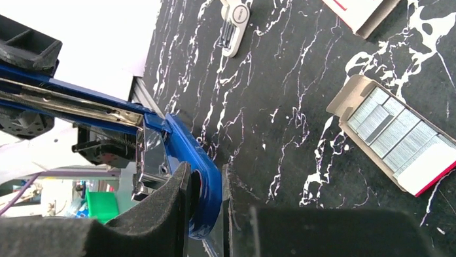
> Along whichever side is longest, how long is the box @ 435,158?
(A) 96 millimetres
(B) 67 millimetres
A
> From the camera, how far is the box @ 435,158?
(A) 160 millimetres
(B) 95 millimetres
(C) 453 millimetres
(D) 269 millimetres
A
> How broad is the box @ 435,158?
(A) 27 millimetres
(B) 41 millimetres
B
